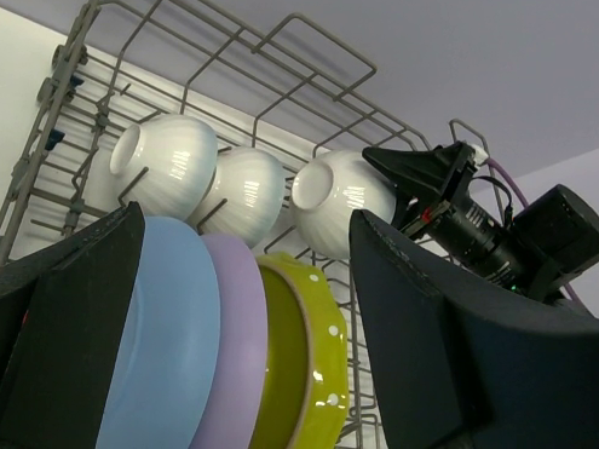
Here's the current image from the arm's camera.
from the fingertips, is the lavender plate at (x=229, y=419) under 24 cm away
yes
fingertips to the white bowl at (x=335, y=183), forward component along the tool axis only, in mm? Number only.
206
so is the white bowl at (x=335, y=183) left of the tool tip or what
no
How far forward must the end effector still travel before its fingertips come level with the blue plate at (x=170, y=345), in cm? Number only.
0.6
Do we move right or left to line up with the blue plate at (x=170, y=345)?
left
